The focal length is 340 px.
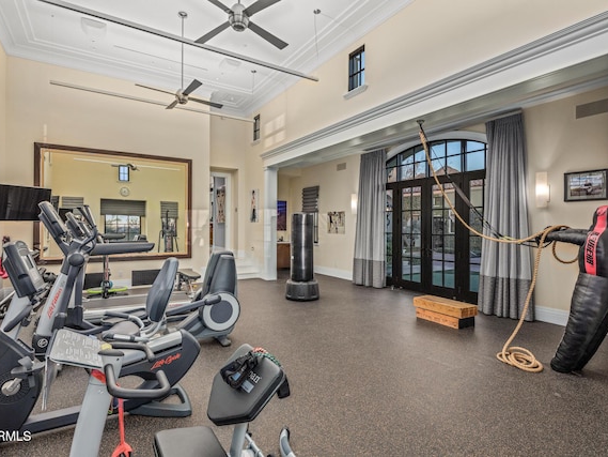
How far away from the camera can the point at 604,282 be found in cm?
304

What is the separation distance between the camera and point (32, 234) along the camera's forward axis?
6.37 meters

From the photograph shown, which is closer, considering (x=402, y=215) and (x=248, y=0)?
(x=248, y=0)

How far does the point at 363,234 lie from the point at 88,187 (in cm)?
604

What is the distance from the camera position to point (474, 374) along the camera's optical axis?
331 centimetres

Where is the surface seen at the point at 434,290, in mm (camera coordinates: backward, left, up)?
(-6826, -2565, -1222)

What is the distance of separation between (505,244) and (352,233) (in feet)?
13.1

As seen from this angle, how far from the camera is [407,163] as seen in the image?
24.5ft

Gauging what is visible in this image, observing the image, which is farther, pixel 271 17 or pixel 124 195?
pixel 124 195

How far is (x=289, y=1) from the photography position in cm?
521

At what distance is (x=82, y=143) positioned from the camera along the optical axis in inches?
275

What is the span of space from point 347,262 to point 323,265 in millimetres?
1042

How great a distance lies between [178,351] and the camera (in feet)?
4.97

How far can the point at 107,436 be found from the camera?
2223 millimetres

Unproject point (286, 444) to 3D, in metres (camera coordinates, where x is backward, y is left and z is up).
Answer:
(-2.04, 0.10, -1.28)

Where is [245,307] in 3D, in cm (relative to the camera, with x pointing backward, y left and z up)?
(-584, 101, -135)

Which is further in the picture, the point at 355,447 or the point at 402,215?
the point at 402,215

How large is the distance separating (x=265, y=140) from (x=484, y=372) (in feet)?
23.0

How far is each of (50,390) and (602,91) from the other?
273 inches

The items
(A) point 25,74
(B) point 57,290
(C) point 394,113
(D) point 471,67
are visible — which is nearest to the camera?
(B) point 57,290

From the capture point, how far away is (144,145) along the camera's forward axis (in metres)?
7.60

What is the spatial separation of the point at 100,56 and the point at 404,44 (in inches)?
230

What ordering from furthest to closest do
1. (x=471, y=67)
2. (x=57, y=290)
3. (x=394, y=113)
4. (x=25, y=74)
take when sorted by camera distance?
(x=25, y=74) > (x=394, y=113) > (x=471, y=67) > (x=57, y=290)
